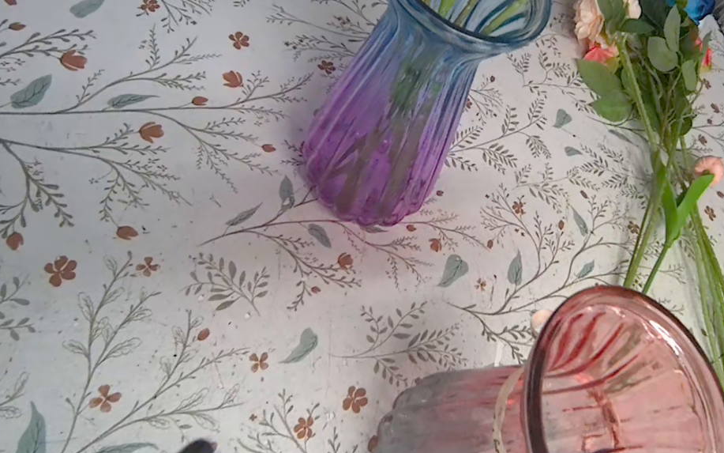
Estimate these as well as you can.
Prompt: Out of point <323, 443> and point <24, 3>, which is closer in? Return JSON.
Response: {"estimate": "point <323, 443>"}

Prompt: How much distance separates the camera from point <88, 291>? Answer in m. Return JSON.
Response: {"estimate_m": 0.380}

Prompt: how far is it point <24, 3> to point <448, 352>
Answer in m. Return JSON.
Response: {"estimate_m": 0.397}

